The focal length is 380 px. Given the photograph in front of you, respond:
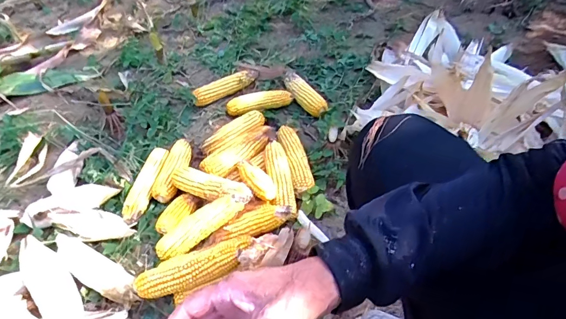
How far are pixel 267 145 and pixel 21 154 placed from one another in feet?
2.154

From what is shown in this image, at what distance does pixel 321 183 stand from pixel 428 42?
558mm

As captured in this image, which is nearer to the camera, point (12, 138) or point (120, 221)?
point (120, 221)

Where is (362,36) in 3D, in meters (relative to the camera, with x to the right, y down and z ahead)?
(0.273, -0.419, 1.303)

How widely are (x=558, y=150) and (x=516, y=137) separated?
52.7 cm

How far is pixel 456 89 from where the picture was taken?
0.848m

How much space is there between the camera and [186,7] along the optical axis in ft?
4.818

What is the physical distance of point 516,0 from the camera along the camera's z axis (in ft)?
4.234

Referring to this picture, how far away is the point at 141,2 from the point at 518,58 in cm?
128.9

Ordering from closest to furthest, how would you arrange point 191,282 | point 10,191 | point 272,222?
point 191,282, point 272,222, point 10,191

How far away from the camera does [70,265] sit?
29.81 inches

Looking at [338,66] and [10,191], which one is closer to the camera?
[10,191]

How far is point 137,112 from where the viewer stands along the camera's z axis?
1016mm

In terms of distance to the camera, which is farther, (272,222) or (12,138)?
(12,138)

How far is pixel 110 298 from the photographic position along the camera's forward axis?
71.7 cm

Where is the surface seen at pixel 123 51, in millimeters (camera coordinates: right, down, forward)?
(-531, -358, 1272)

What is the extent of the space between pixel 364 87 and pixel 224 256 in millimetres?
660

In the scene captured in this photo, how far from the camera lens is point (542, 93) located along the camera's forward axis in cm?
74.4

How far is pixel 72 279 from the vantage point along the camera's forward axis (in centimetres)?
74.0

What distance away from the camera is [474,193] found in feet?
1.083

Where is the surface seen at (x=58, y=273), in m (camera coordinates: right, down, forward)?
(-0.437, 0.222, 0.745)

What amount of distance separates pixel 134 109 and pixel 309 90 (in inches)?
18.84

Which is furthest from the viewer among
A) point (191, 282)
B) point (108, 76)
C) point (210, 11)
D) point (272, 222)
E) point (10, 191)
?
point (210, 11)
